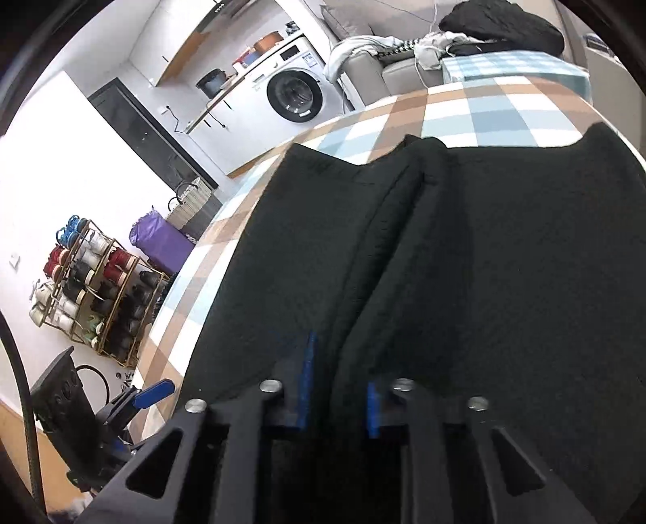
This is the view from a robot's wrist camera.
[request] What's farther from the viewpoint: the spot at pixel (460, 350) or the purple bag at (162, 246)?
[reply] It would be the purple bag at (162, 246).
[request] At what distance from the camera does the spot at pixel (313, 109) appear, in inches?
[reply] About 67.0in.
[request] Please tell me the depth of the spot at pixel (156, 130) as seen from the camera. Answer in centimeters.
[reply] That's 203.3cm.
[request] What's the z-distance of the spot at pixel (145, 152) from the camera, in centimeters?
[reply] 214.1cm from the camera.
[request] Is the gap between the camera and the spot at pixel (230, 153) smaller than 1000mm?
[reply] Nope
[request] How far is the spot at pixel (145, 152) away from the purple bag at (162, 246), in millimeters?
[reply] Looks like 2010mm.
